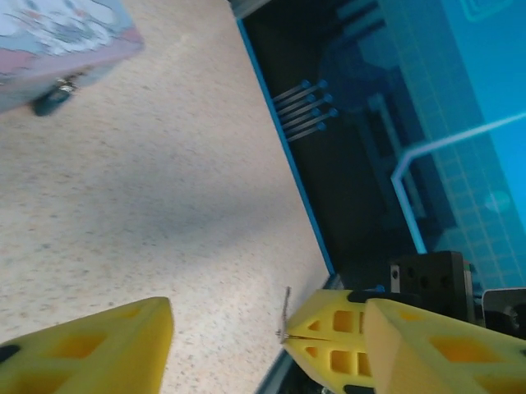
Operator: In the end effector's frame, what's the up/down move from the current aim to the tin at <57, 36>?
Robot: up by 0.072 m
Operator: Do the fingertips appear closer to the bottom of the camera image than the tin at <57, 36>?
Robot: yes
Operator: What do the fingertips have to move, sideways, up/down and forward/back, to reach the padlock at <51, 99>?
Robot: left by 0.185 m, then up by 0.024 m, then forward by 0.206 m
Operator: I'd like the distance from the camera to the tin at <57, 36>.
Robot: about 0.233 m
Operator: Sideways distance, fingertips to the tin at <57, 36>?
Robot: left by 0.156 m
